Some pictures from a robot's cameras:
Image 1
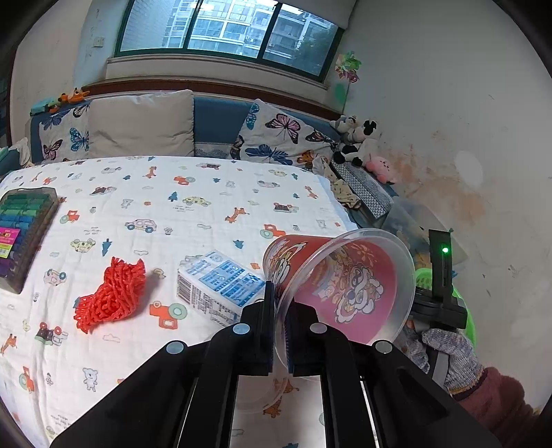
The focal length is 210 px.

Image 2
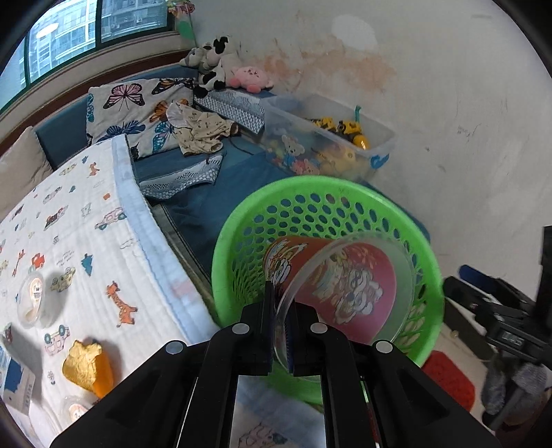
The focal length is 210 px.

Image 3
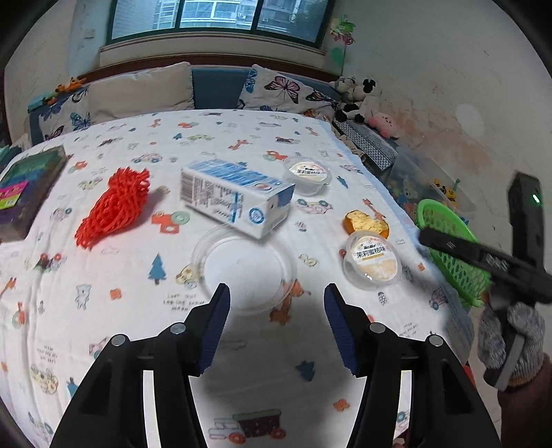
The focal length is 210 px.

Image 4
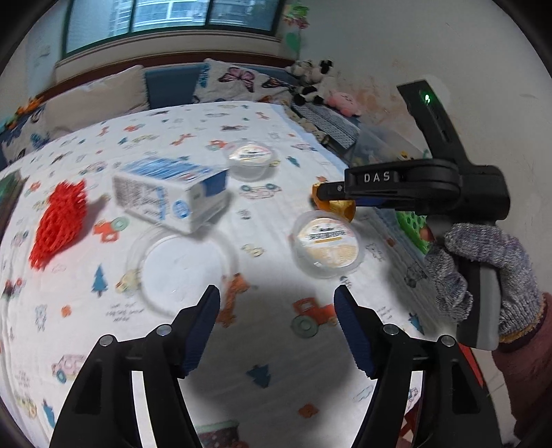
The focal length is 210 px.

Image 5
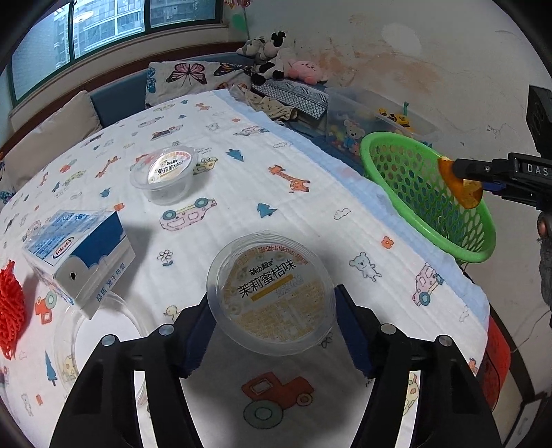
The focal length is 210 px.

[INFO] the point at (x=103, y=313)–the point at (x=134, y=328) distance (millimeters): 34
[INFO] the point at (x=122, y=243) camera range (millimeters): 119
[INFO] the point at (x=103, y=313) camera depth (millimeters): 114
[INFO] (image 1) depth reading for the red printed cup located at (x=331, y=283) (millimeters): 144
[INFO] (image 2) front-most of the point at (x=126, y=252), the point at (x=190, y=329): point at (x=190, y=329)
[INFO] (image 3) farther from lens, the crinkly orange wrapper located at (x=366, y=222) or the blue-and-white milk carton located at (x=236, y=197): crinkly orange wrapper
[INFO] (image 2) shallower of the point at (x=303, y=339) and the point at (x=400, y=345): point at (x=303, y=339)
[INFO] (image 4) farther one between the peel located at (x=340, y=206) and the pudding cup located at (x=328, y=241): peel
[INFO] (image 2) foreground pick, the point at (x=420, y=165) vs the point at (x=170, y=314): point at (x=170, y=314)
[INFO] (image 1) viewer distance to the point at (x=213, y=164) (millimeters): 474
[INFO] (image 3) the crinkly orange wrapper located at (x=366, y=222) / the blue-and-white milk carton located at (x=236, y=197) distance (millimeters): 160
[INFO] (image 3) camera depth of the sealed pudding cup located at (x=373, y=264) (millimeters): 196
